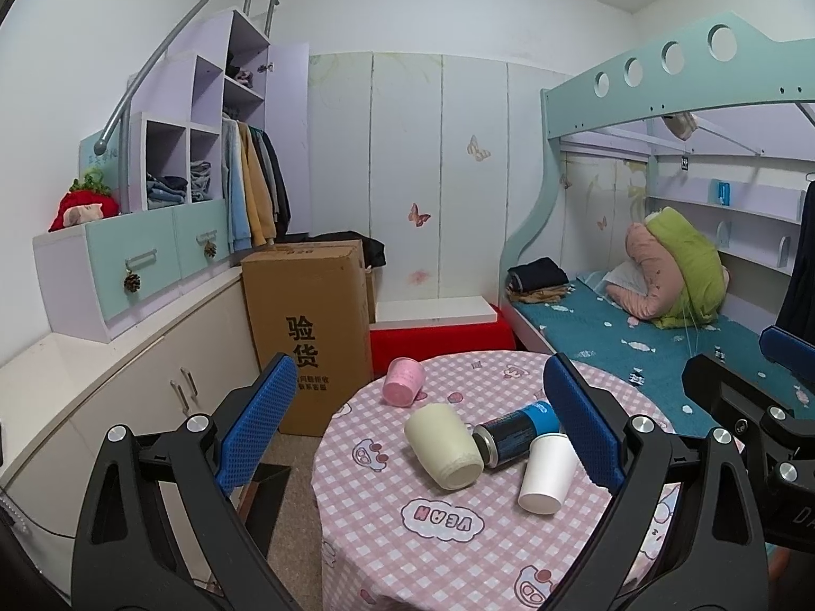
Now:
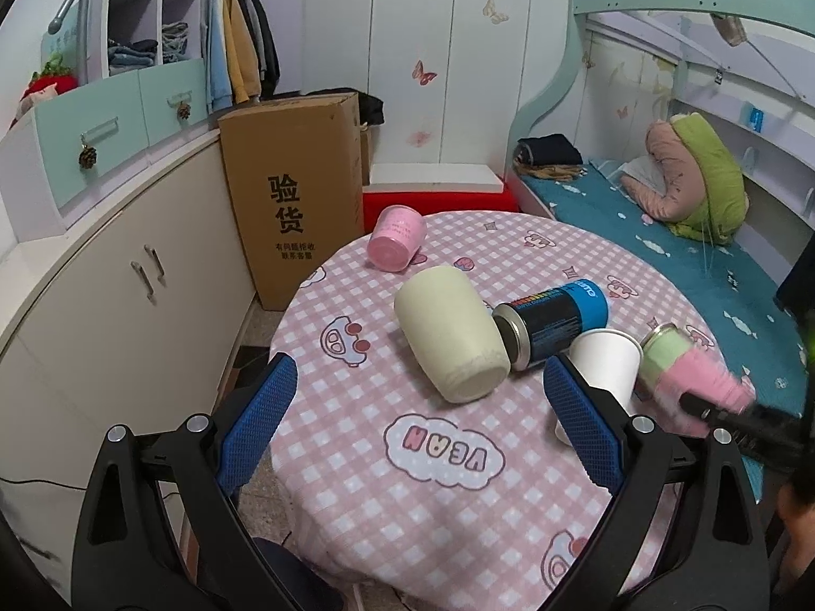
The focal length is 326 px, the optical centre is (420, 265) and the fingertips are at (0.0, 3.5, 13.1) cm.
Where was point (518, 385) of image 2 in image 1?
[494, 477]
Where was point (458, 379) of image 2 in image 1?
[448, 472]
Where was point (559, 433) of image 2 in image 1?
[523, 504]
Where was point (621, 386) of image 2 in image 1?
[562, 476]
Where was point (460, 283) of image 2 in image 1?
[449, 412]
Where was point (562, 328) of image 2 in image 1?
[521, 436]
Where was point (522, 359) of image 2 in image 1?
[493, 460]
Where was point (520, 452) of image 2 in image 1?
[496, 518]
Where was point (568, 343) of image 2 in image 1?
[527, 445]
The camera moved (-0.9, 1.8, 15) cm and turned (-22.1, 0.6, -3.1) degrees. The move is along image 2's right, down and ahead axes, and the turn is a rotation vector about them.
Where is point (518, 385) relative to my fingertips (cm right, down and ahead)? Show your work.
Match in image 1: (494, 477)
Lens distortion: too large to triangulate
Depth by eye: about 27.1 cm
Right of the camera: about 8.9 cm
Down from the camera: about 10.9 cm
Offset = (right, down, depth) - fingertips = (8.9, 10.9, 27.1) - (0.0, 3.5, 13.1) = (8.9, 7.4, 14.0) cm
Between the fingers? no
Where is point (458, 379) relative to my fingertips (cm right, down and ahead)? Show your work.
Match in image 1: (448, 472)
Lens distortion: too large to triangulate
Depth by eye: about 22.1 cm
Right of the camera: about 2.7 cm
Down from the camera: about 8.1 cm
Offset = (right, down, depth) - fingertips = (2.7, 8.1, 22.1) - (0.0, 3.5, 13.1) = (2.7, 4.6, 9.0) cm
Between the fingers? no
